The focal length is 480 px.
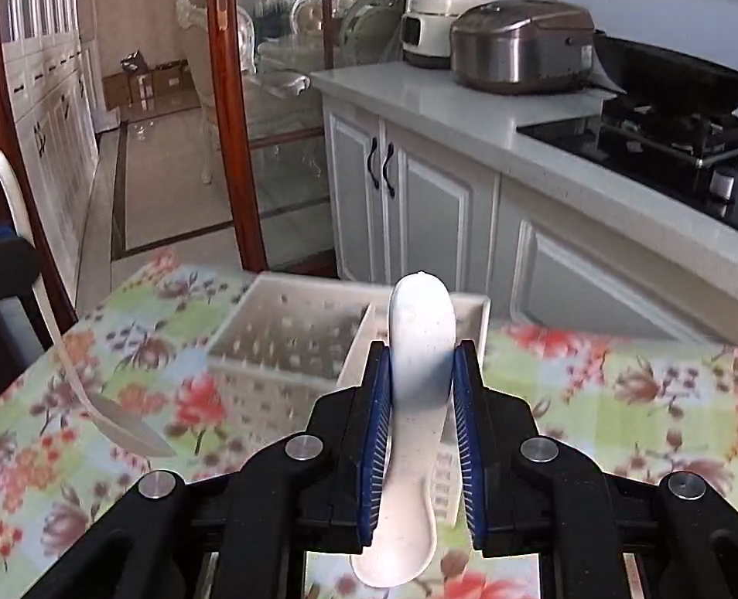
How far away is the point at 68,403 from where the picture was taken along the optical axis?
0.414 m

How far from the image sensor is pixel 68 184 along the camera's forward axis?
2.040 meters

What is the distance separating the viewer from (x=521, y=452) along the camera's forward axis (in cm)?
8.1

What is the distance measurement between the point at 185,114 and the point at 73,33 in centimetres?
180.9

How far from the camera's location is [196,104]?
444.6 centimetres

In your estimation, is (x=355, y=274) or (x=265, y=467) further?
(x=355, y=274)

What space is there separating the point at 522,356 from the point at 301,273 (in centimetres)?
136.3

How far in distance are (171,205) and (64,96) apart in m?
0.925

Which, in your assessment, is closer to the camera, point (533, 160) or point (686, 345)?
point (686, 345)

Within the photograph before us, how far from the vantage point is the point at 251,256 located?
161.4 centimetres

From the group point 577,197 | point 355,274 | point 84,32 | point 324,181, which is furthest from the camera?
point 84,32

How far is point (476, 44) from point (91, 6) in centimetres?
491.0

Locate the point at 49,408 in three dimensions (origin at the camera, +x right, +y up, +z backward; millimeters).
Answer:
(-333, -122, -408)

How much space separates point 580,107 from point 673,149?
29.6 cm

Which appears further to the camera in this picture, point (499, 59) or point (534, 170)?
point (499, 59)

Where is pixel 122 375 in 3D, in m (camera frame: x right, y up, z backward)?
(-0.257, -0.084, -0.448)

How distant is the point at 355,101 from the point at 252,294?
885 mm

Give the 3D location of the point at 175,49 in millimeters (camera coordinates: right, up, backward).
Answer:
(-2428, 2913, -4865)

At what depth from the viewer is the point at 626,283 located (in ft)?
1.856

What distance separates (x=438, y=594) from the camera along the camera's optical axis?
0.270 meters

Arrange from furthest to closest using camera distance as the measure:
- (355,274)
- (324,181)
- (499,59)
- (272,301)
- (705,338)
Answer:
(324,181) > (355,274) > (499,59) > (705,338) > (272,301)

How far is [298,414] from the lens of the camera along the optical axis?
0.262m

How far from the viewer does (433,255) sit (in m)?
1.011
